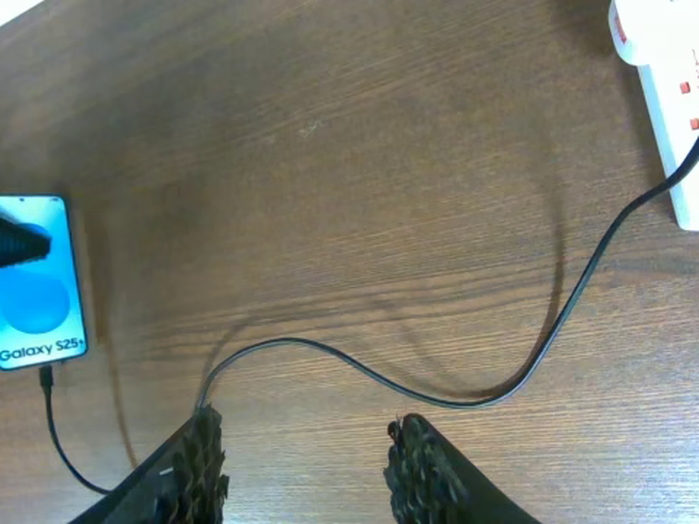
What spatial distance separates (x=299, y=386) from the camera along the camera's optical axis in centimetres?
37.3

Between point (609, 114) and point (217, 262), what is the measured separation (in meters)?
0.313

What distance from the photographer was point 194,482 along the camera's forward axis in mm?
73

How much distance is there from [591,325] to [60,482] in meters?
0.492

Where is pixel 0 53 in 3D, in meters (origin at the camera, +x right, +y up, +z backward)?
(-0.411, 0.247, -0.521)

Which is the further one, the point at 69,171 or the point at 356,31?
the point at 69,171

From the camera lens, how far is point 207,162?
0.417m

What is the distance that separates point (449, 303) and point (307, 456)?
162 mm

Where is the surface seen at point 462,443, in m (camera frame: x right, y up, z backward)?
(0.077, -0.126, -0.334)

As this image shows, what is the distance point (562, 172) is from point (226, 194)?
0.264 meters

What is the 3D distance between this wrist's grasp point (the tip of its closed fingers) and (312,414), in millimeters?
287

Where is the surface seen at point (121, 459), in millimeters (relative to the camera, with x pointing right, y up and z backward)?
(-212, -184, -423)

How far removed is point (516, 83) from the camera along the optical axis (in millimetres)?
341

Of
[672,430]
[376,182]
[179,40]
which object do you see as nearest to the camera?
[672,430]

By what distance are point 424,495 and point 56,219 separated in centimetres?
47.2

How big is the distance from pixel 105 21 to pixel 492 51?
0.391m

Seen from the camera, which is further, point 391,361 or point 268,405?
point 268,405

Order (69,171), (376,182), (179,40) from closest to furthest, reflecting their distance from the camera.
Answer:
1. (376,182)
2. (179,40)
3. (69,171)

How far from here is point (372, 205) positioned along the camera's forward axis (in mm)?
366

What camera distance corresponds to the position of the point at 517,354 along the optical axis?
32.7 centimetres

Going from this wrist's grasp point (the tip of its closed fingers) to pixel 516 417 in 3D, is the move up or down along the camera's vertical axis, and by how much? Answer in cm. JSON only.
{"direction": "down", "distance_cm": 6.9}

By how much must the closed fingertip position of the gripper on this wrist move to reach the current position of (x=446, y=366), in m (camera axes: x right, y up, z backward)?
(0.075, -0.039, -0.246)

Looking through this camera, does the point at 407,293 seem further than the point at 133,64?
No

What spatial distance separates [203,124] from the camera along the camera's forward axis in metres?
0.422

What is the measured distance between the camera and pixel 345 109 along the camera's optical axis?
379 millimetres

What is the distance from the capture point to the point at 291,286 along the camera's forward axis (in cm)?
38.2

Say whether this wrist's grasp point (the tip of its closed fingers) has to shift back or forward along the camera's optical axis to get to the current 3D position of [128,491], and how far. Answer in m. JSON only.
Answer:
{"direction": "back", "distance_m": 0.035}
